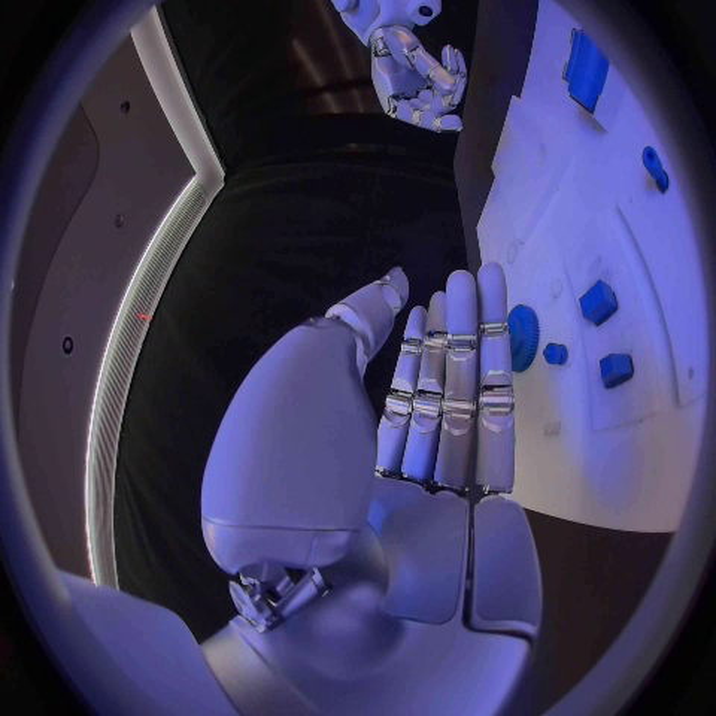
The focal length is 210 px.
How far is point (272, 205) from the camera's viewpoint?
99.7 cm

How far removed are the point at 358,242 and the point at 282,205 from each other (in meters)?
0.549

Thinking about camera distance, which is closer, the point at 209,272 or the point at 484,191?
the point at 484,191

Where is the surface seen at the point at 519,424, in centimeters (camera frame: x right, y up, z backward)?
(17.3, -5.8, -17.4)

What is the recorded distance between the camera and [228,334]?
2.461ft

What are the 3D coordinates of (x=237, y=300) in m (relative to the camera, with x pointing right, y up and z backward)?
(-0.550, 0.205, -0.799)

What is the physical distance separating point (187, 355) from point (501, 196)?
116.9 centimetres

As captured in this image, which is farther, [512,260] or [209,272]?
[209,272]

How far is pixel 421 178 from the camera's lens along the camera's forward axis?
93.9 cm

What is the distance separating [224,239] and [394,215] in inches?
38.36

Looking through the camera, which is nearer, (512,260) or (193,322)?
(512,260)

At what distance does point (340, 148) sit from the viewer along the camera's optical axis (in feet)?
3.668

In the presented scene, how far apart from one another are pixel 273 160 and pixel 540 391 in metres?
1.840

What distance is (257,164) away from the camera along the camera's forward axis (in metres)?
1.231

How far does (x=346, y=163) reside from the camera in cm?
104.9

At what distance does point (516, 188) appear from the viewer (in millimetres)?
174

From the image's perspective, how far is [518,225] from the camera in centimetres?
18.4

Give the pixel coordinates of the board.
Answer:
[597,209]
